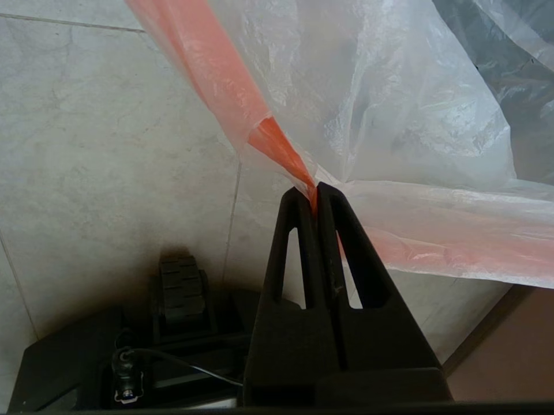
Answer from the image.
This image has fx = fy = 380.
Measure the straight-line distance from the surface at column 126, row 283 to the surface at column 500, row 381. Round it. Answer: Roughly 113 centimeters.
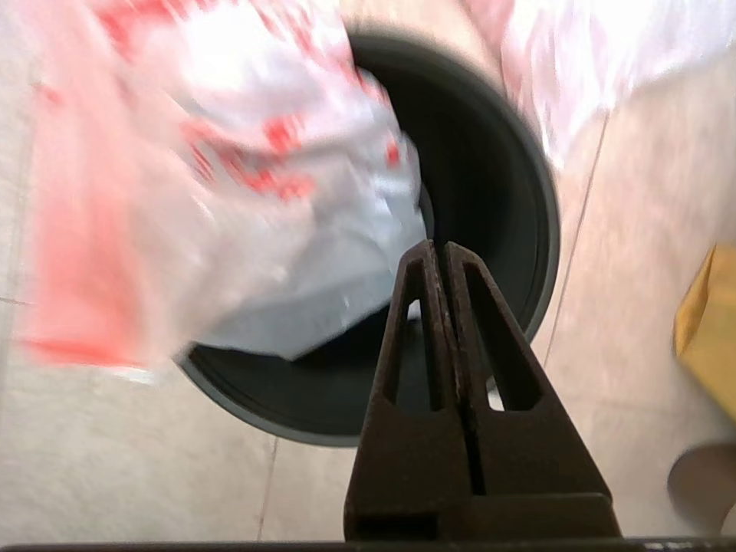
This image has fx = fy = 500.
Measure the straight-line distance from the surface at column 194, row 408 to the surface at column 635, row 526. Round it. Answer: Roughly 59 centimeters.
